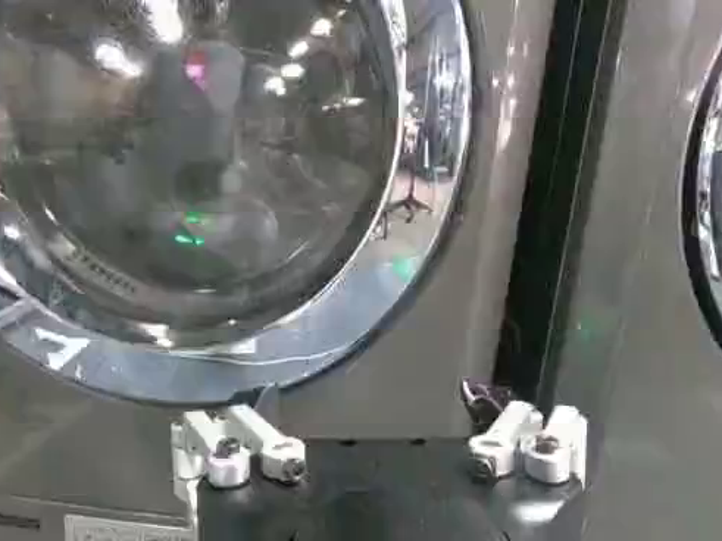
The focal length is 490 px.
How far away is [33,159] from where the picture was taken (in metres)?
0.492

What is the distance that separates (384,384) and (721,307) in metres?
0.362

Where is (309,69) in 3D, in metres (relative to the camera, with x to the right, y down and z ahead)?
(-0.053, -0.206, 0.503)

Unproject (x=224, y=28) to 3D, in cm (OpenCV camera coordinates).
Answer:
(-13.9, -24.4, 49.2)

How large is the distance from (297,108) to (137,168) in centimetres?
18.4

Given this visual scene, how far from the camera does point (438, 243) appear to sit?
1.596ft

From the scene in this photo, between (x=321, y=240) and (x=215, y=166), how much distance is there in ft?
0.456

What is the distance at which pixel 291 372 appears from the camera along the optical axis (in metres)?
0.495

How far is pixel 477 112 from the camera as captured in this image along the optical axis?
1.542 feet

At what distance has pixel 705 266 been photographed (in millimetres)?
503

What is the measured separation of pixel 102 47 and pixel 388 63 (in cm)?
28.9

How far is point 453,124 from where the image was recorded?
0.461 m

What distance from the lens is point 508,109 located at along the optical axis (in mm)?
491

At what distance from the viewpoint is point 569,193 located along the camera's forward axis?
515 mm

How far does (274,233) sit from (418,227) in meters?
0.158

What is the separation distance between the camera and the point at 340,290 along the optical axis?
480 mm

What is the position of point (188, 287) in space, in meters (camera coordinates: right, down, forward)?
(-0.192, 0.019, 0.537)

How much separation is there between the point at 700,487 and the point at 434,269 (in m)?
0.402
